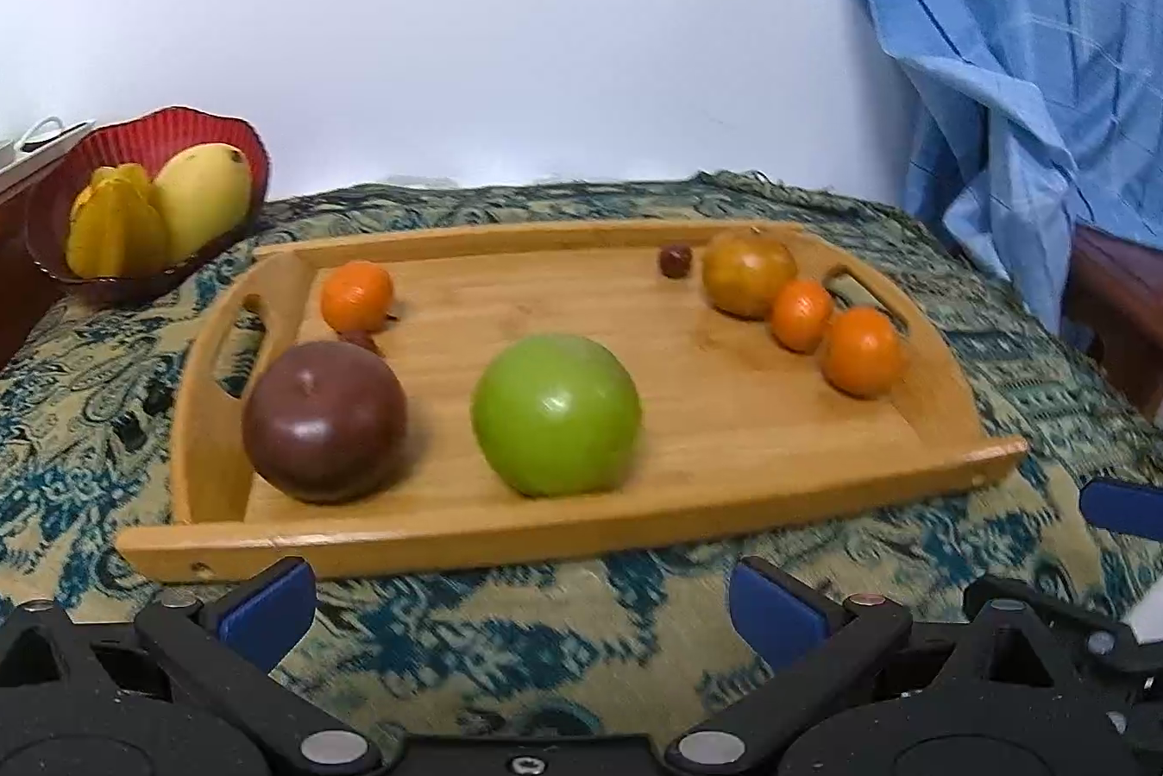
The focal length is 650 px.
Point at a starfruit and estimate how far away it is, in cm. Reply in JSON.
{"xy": [116, 224], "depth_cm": 36.3}
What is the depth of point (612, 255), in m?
0.413
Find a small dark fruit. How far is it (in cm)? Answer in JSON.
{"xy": [674, 259], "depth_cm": 38.0}
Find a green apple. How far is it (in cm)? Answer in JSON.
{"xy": [555, 413], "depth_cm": 20.9}
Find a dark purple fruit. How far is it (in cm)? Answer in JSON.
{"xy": [323, 420], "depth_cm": 21.9}
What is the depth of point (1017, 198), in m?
0.477
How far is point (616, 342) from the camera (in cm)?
32.9
